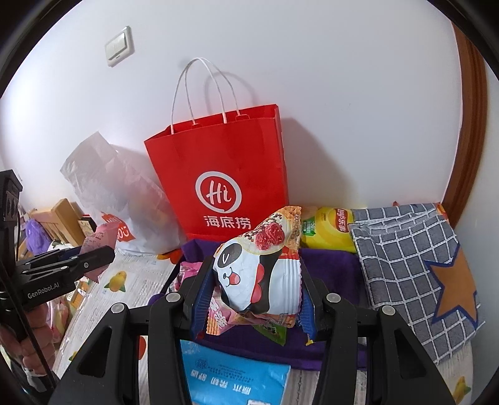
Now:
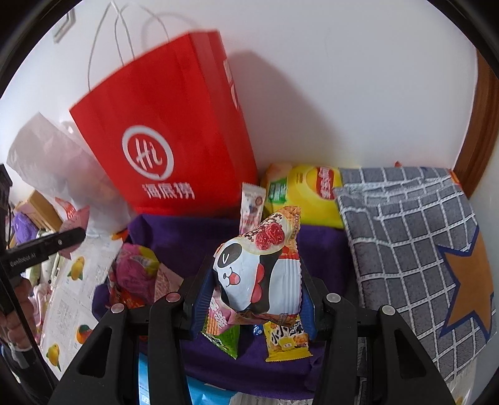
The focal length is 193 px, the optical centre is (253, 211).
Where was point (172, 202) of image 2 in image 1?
[228, 231]
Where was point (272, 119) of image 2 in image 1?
[305, 172]
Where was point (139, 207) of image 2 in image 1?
[193, 233]
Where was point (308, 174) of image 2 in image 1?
[329, 214]
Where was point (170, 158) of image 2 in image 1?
[238, 198]
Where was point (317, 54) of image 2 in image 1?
[340, 125]
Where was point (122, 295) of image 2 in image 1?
hidden
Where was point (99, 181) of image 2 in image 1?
[156, 207]
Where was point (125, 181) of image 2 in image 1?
[188, 211]
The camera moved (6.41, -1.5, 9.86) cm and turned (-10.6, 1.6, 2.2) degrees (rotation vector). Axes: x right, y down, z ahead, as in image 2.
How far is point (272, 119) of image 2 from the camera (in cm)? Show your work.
Match in image 1: (305, 172)
Lens distortion: too large to triangulate
Depth ~ 27.0 cm
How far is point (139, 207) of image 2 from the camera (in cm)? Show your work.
Match in image 1: (193, 233)
Lens distortion: too large to triangulate
Depth ~ 30.8 cm
